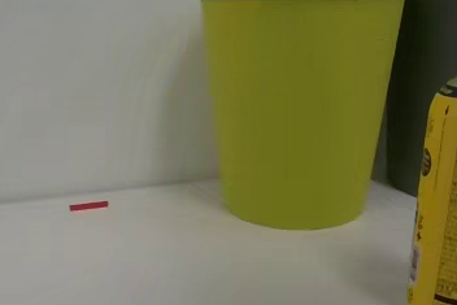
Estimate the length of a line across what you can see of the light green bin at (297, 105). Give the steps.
Actual size: about 16.6 cm
Opposite edges: (214, 115), (383, 107)
Size in pixels = sqrt((383 - 214)^2 + (115 - 107)^2) = 169 px
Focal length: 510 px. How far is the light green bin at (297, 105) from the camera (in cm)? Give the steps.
Distance = focal length * actual size / size in pixels = 510 * 16.6 / 169 = 50.1 cm
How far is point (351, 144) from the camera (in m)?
0.49
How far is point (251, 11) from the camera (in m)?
0.45
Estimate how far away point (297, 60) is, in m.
0.45
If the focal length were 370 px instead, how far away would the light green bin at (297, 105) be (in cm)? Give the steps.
Distance = focal length * actual size / size in pixels = 370 * 16.6 / 169 = 36.3 cm
